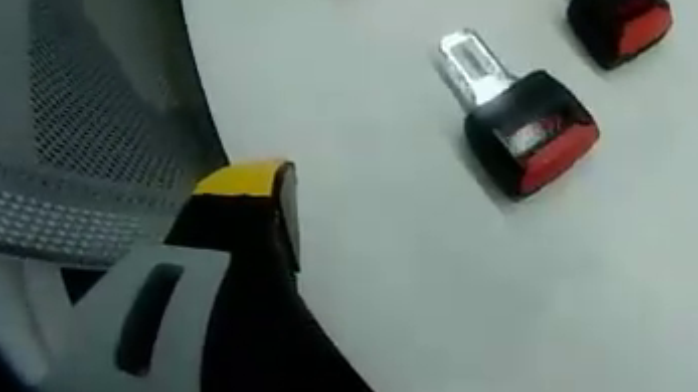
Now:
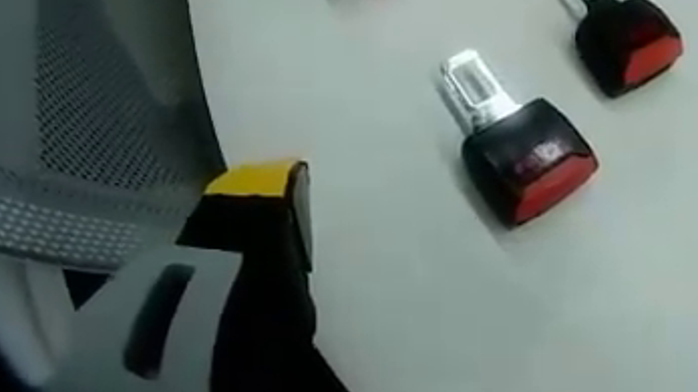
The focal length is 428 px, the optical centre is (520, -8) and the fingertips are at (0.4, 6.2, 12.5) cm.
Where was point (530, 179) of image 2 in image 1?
[534, 150]
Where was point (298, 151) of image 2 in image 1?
[291, 146]
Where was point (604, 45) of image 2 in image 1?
[596, 19]
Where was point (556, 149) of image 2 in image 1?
[558, 120]
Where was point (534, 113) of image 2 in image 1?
[534, 85]
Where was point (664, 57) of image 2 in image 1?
[656, 28]
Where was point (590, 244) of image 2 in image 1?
[593, 215]
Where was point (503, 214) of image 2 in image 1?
[508, 187]
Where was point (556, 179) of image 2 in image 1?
[559, 150]
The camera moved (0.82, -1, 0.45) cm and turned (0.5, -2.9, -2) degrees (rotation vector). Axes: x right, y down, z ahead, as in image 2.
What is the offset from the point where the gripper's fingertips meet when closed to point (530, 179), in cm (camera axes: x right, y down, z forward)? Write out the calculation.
In image 1: (534, 150)
Lens distortion: too large to triangulate
Estimated depth ≈ 17.0 cm
Right of the camera ≈ 0.4 cm
Down from the camera ≈ 7.9 cm
Offset = (right, down, depth) - fingertips = (0.4, 7.9, 17.0) - (0.4, 6.2, 12.5) = (0.0, 1.7, 4.5) cm
If I closed now, would that point be between the fingertips? no
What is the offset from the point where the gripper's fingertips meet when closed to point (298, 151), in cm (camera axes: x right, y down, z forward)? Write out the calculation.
In image 1: (291, 146)
Lens distortion: too large to triangulate
Estimated depth ≈ 17.8 cm
Right of the camera ≈ -10.8 cm
Down from the camera ≈ 7.8 cm
Offset = (right, down, depth) - fingertips = (-10.8, 7.8, 17.8) - (0.4, 6.2, 12.5) = (-11.2, 1.6, 5.3) cm
If I closed now, would that point be between the fingertips? no
